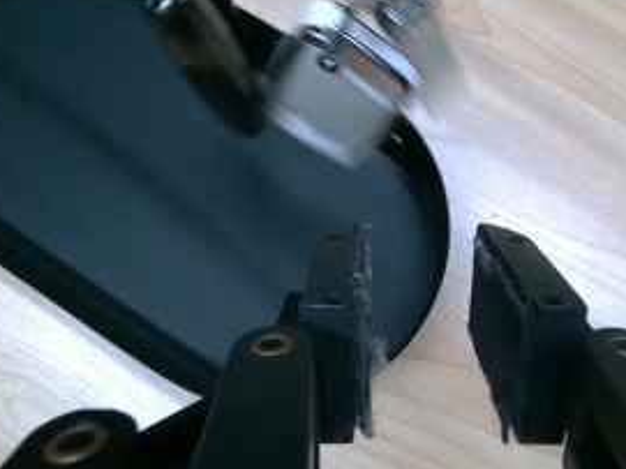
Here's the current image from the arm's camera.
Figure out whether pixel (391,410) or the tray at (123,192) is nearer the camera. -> Looks like pixel (391,410).
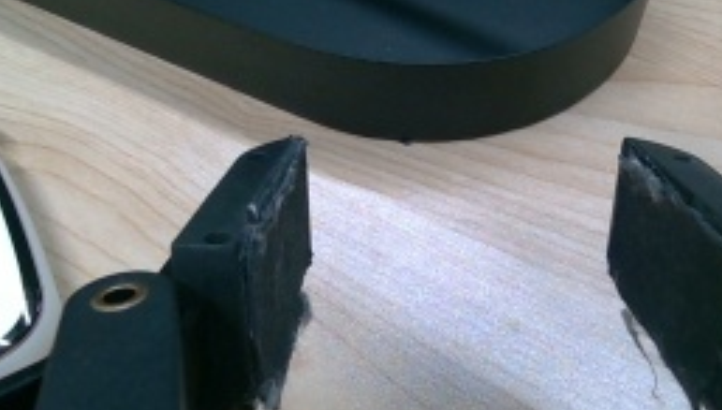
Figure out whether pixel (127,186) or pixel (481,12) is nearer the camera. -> Looks like pixel (127,186).
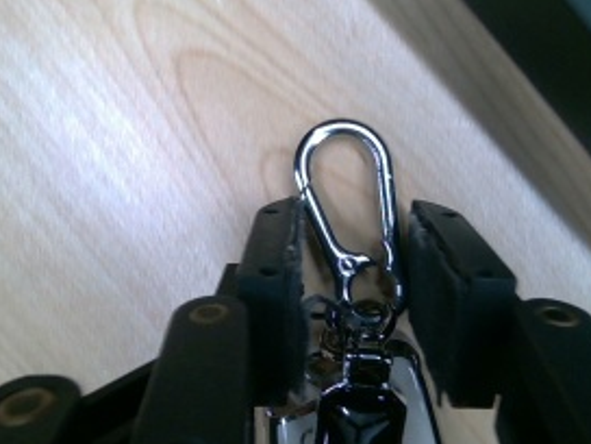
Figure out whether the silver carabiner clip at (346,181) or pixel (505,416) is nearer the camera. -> Looks like pixel (505,416).
